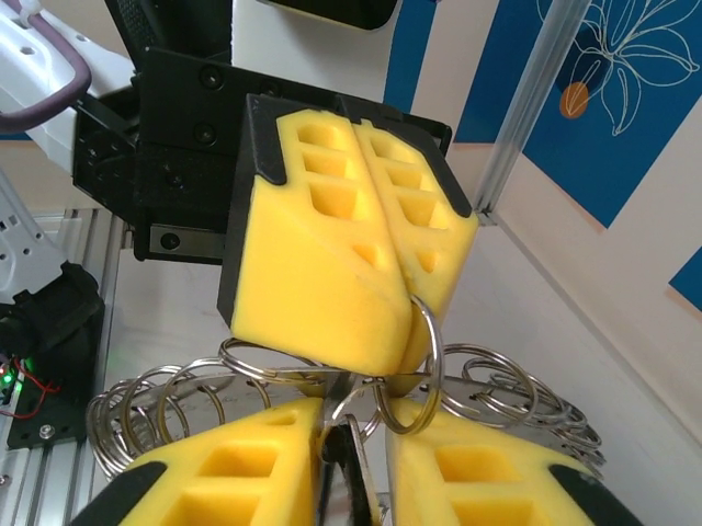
How far from the camera would you say the point at [621, 182] is in m? 0.668 m
What's the camera depth reading for the point at [414, 475] in m? 0.063 m
Camera distance of the point at [455, 263] in m? 0.083 m
